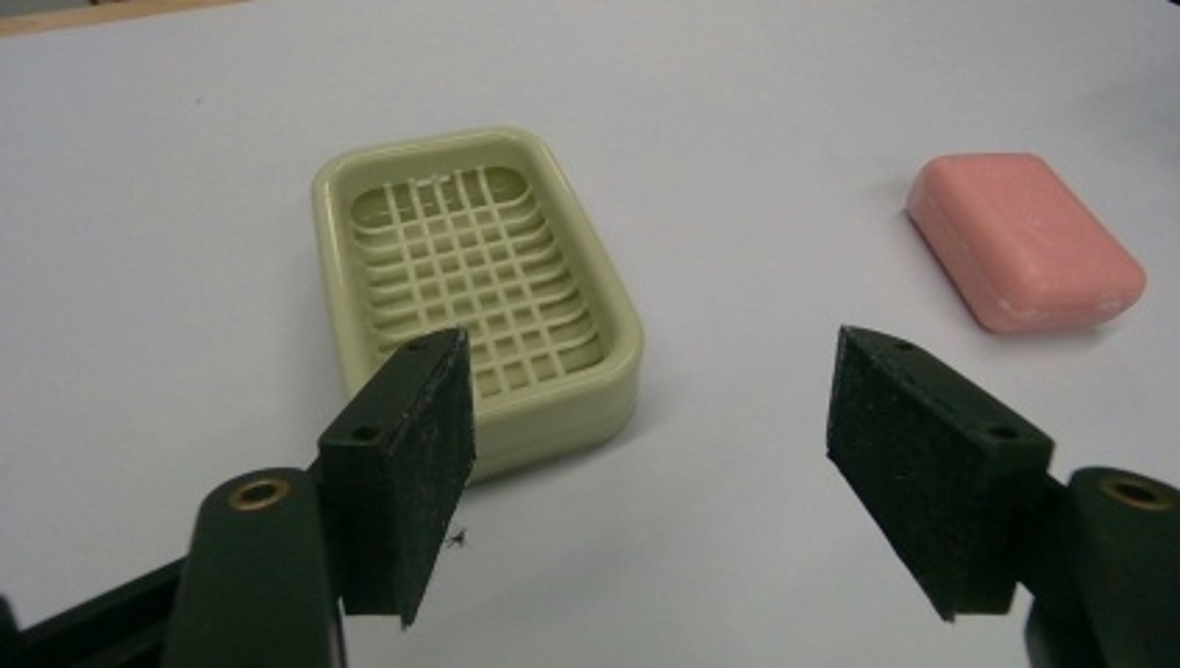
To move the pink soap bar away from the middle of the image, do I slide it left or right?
right

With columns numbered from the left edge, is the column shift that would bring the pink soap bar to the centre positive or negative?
negative

